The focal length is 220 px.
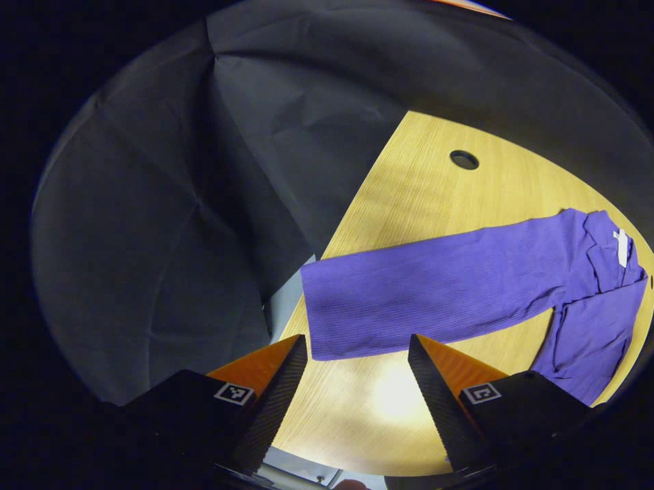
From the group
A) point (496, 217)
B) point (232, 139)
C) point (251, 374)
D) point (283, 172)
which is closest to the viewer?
point (251, 374)

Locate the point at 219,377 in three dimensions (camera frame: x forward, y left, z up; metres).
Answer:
(0.080, 0.057, -0.073)

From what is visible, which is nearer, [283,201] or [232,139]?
[232,139]

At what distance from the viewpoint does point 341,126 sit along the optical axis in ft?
1.678

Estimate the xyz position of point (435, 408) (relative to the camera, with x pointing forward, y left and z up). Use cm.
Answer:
(6.6, -4.9, -9.0)

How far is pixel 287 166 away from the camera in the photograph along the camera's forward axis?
61.0 centimetres

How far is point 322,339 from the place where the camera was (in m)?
0.221

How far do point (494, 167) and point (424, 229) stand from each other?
0.750 ft

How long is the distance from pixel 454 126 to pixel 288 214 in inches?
24.80

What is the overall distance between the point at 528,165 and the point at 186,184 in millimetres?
768

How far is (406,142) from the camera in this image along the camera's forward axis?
0.346 meters

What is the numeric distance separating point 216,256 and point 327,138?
0.485 metres

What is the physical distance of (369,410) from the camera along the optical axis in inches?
6.94

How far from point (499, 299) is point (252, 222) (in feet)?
2.342

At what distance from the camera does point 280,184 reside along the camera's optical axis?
661mm

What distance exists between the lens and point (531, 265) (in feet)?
0.689

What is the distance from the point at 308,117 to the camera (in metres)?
0.487

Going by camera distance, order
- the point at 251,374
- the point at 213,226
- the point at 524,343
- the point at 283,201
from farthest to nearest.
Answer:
the point at 283,201, the point at 213,226, the point at 524,343, the point at 251,374

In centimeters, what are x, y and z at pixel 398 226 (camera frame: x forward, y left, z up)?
(27.2, -9.2, 2.7)

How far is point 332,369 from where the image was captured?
0.206 meters

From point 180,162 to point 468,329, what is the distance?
2.062ft

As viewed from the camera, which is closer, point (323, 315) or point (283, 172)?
point (323, 315)
